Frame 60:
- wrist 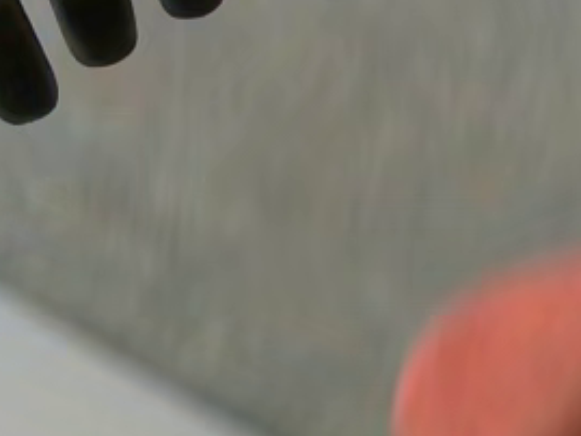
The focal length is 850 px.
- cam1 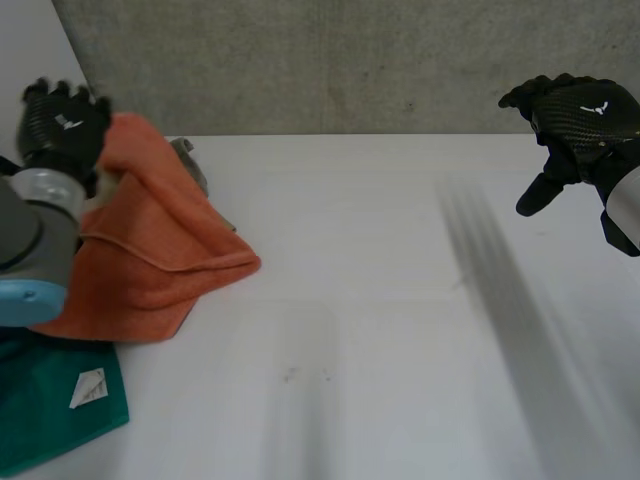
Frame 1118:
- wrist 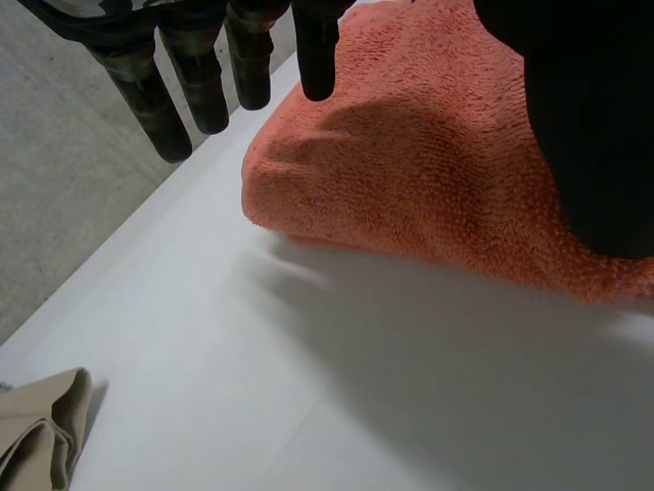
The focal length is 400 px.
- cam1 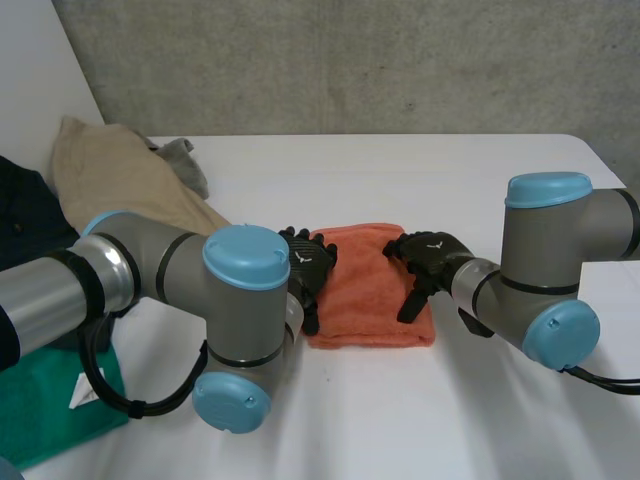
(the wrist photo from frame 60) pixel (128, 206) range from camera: 62.5 cm
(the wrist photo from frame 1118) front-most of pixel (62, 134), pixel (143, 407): Pixel (143, 407)
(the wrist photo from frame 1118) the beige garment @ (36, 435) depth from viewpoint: 20.6 cm
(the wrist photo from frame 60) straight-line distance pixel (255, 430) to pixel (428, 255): 18.9 cm
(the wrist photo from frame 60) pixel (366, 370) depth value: 63.0 cm
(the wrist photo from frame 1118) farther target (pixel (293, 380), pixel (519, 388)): Pixel (293, 380)
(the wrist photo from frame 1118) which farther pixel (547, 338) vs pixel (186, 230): Pixel (186, 230)
